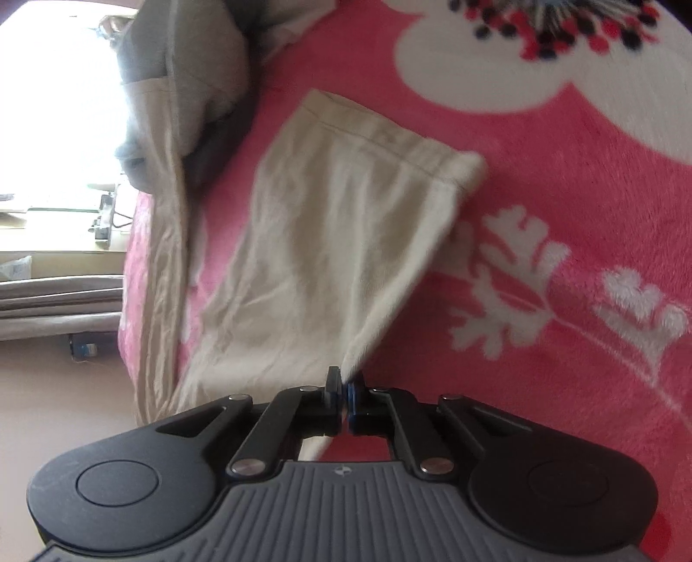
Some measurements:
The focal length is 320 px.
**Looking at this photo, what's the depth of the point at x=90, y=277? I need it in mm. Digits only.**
1413

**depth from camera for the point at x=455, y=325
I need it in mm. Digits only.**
144

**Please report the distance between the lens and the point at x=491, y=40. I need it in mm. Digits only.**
119

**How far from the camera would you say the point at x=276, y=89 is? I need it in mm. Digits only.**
251

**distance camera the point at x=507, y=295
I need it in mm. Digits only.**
127

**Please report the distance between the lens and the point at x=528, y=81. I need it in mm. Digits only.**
111

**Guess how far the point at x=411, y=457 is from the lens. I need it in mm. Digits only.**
60

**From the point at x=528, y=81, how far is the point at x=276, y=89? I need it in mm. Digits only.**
228

